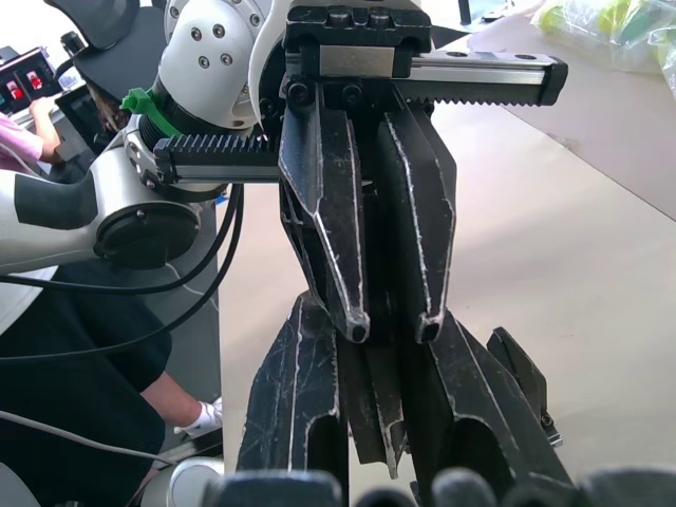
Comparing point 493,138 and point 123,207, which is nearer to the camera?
point 123,207

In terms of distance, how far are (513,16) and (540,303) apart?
56.6 cm

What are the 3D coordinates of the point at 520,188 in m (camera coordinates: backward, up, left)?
(-0.395, 0.060, -0.173)

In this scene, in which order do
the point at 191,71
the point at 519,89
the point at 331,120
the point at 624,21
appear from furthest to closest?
the point at 624,21, the point at 191,71, the point at 519,89, the point at 331,120

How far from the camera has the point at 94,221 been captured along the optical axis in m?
0.25

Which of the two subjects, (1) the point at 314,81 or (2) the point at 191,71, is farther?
(2) the point at 191,71

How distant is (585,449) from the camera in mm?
233

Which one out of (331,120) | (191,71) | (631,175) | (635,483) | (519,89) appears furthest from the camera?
(631,175)

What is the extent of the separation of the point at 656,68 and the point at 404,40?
476 mm

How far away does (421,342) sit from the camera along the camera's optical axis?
0.222ft

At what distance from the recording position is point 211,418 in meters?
0.98

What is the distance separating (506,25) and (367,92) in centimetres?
68.0

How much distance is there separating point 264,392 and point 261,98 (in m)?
0.09

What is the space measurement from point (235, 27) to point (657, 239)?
12.70 inches

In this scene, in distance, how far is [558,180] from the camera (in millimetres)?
385

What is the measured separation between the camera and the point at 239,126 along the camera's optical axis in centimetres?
21.2

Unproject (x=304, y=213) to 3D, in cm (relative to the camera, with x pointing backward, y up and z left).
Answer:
(-7.6, 0.7, 0.6)

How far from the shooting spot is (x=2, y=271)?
0.26m

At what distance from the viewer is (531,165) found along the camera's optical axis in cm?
41.2

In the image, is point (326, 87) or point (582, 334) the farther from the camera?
point (582, 334)

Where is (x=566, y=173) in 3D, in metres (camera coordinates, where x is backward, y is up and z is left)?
(-0.387, 0.073, -0.213)

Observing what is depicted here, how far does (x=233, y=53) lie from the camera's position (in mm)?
173

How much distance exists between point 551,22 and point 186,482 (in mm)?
727
